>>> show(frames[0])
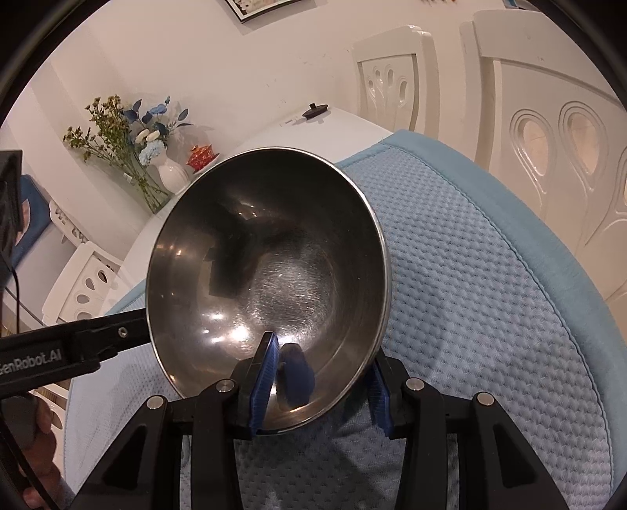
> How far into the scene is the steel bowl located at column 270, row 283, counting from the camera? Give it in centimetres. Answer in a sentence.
Its depth is about 14.1 centimetres.
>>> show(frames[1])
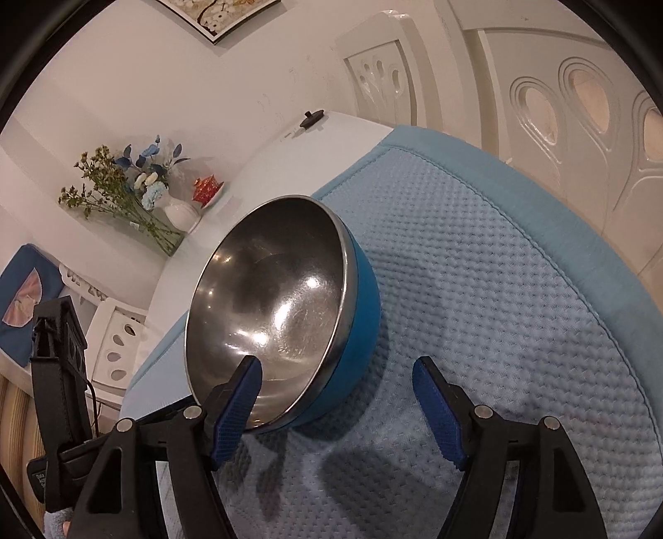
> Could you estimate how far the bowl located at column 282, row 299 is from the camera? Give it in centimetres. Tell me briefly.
Depth: 16.7 centimetres.
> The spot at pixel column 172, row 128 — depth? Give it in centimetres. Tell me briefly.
Depth: 59.2 centimetres.
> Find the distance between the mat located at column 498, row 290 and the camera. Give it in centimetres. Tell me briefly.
10.9 centimetres.
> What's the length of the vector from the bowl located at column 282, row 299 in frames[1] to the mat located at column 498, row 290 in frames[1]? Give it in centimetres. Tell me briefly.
About 13.2 centimetres.
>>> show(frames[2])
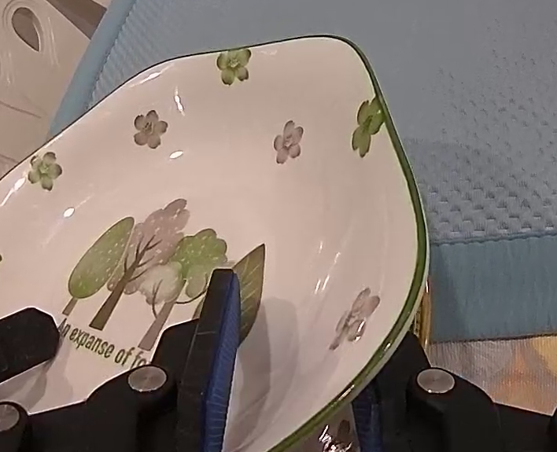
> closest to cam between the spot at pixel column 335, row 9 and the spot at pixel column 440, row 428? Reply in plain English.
The spot at pixel column 440, row 428, by the look of it.
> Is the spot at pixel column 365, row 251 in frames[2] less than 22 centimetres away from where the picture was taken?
yes
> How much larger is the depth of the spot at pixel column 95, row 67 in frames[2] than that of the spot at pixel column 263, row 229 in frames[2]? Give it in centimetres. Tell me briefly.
Something like 16.5 centimetres.
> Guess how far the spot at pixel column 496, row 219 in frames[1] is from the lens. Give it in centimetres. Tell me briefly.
About 12.7 centimetres.
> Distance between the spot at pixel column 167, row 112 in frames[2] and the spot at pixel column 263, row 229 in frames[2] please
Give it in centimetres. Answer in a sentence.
My estimate is 7.1 centimetres.
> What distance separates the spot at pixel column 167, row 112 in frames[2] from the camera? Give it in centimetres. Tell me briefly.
Approximately 18.9 centimetres.
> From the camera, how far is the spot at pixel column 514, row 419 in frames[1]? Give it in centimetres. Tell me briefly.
Depth: 7.2 centimetres.
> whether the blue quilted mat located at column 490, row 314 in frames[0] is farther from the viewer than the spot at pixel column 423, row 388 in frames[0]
yes
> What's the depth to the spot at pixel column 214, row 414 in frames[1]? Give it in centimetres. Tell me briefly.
Approximately 6.6 centimetres.
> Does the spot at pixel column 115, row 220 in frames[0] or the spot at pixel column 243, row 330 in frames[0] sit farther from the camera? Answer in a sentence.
My answer is the spot at pixel column 115, row 220 in frames[0].
